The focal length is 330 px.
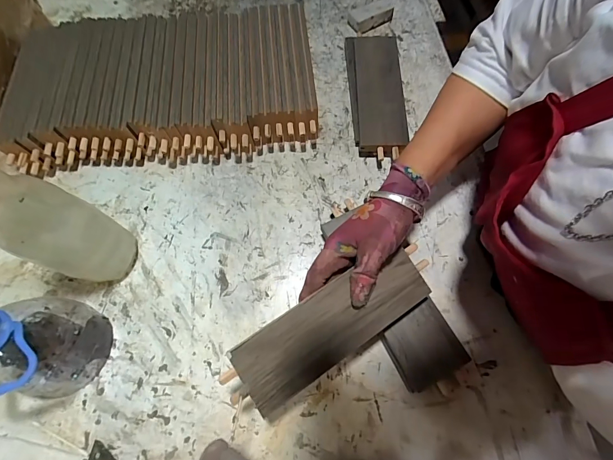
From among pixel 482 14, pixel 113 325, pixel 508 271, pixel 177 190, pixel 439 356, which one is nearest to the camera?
pixel 508 271

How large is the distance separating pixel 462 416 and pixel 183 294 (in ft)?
1.107

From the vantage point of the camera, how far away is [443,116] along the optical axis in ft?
1.075

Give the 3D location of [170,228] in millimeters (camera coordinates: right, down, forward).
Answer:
(-180, -3, 438)

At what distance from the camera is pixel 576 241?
22.4 cm

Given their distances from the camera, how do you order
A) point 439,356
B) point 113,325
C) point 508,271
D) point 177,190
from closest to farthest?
point 508,271
point 439,356
point 113,325
point 177,190

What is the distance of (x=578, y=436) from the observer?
346 mm

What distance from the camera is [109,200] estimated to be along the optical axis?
454 mm

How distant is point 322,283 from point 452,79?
252 millimetres

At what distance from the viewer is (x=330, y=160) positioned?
467mm

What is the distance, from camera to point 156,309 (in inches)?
15.75

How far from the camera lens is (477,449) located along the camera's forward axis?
345mm

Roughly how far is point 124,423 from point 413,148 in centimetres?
41.5

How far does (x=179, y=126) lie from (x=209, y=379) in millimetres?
308

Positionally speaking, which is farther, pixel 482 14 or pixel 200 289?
pixel 482 14

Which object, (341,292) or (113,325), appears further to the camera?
(113,325)

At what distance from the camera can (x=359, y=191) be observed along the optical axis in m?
0.447

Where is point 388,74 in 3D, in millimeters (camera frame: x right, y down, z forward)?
(122, -232, 483)

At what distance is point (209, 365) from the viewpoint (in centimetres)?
37.7

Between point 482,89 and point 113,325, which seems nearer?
point 482,89

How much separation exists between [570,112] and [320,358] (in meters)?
0.275

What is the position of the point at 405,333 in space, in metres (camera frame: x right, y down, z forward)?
(0.105, 0.108, 0.353)

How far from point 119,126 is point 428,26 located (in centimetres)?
50.7
